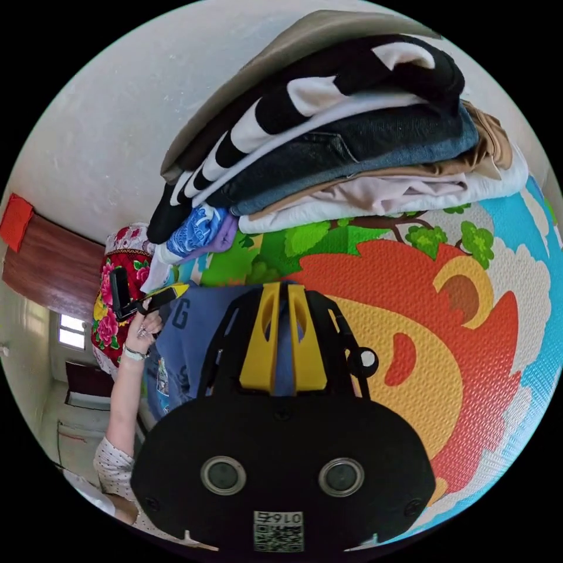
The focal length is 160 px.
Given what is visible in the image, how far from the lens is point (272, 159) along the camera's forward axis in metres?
0.145

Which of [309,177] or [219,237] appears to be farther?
[219,237]

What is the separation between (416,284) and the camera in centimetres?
14.7

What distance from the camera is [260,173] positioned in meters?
0.171

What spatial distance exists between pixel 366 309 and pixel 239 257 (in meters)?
0.270

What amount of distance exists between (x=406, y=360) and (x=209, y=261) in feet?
1.524

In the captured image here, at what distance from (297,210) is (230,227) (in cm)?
19.0

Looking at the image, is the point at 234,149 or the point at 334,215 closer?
the point at 234,149

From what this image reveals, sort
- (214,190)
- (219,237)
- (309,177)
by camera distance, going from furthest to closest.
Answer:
(219,237)
(214,190)
(309,177)

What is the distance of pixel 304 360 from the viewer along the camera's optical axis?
68mm

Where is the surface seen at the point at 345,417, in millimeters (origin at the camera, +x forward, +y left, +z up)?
(42, -20, -43)

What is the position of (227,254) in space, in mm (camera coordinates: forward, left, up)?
(377, 134, 76)

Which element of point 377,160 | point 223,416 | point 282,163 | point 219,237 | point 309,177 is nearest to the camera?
point 223,416

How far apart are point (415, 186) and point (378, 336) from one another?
0.558 ft

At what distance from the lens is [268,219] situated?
11.23 inches

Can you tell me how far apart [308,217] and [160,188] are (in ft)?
2.820

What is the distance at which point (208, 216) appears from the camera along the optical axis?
29.1 cm

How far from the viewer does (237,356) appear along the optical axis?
68 mm

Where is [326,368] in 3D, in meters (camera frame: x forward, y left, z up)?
(0.064, -0.018, -0.035)

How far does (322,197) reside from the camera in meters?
0.205

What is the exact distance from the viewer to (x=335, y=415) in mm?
43

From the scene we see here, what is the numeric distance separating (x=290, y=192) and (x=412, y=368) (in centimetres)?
26.3

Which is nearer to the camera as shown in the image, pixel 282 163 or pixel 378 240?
pixel 282 163
